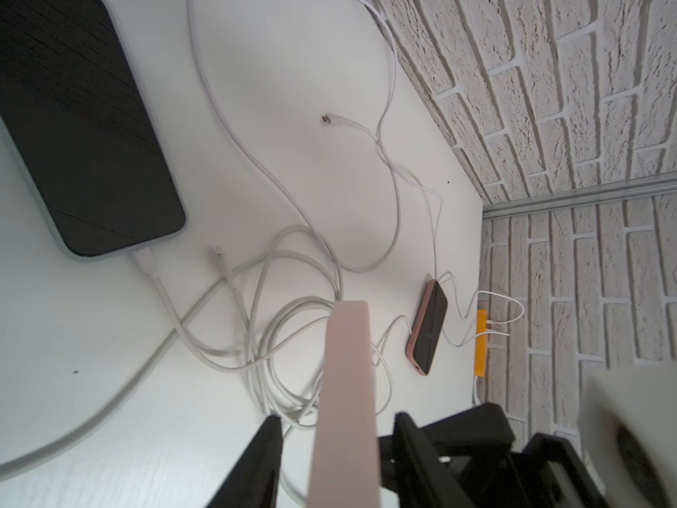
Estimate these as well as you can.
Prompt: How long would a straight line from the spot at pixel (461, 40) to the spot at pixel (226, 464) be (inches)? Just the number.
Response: 22.8

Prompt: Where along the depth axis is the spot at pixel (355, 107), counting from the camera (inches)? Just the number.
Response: 15.4

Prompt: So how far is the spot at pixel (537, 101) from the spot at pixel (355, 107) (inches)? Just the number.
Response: 13.6

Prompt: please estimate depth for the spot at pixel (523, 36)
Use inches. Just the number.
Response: 16.3

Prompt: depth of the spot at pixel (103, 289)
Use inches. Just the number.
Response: 7.3

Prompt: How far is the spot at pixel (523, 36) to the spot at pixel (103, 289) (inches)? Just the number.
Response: 22.4

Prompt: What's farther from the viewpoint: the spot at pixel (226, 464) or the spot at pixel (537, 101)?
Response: spot at pixel (537, 101)

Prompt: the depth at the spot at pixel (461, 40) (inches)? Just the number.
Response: 17.2

